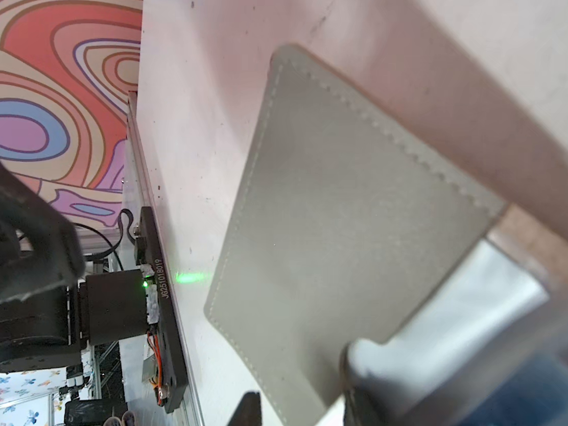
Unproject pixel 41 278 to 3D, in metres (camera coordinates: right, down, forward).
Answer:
(-0.066, 0.017, 0.098)

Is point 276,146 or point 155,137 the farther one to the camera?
point 155,137

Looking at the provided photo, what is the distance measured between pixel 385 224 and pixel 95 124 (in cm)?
58.4

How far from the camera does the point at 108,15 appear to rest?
455 mm

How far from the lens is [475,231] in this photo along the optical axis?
0.059 m

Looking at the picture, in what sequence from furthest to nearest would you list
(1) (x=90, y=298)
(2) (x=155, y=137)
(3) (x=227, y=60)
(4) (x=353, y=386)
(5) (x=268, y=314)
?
1. (2) (x=155, y=137)
2. (1) (x=90, y=298)
3. (3) (x=227, y=60)
4. (5) (x=268, y=314)
5. (4) (x=353, y=386)

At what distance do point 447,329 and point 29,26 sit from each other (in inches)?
21.95

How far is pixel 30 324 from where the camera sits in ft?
0.900

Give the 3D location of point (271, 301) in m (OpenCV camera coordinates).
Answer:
(-0.004, 0.026, 0.107)

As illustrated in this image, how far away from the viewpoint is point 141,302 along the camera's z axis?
0.335m

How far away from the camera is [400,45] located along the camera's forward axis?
83 millimetres

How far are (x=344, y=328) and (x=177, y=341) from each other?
0.846 feet

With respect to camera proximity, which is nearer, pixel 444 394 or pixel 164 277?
pixel 444 394

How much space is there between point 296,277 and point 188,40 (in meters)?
0.213

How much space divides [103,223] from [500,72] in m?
0.729

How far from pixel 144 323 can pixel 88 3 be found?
37.3 centimetres

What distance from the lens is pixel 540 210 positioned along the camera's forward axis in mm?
59

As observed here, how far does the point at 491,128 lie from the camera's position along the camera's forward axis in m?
0.065

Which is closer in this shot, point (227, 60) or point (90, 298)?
point (227, 60)

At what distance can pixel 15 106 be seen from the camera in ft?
1.620

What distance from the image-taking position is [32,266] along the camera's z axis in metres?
0.098

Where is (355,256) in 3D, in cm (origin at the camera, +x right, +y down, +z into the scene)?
(1.7, 1.0, 8.0)

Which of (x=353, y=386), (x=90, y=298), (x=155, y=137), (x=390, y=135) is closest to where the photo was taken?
(x=390, y=135)
